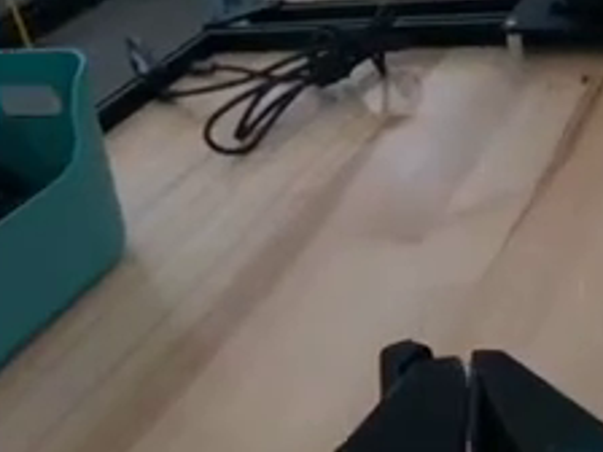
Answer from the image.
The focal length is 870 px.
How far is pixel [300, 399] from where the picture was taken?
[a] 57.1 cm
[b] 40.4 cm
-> [b]
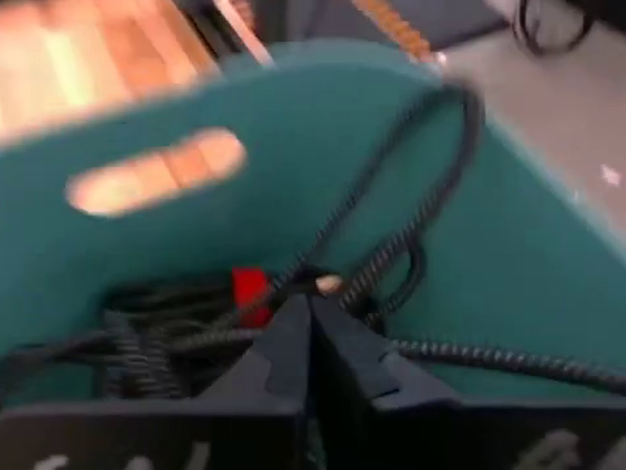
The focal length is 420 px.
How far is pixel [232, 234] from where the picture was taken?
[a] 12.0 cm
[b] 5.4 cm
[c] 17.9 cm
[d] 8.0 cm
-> [c]
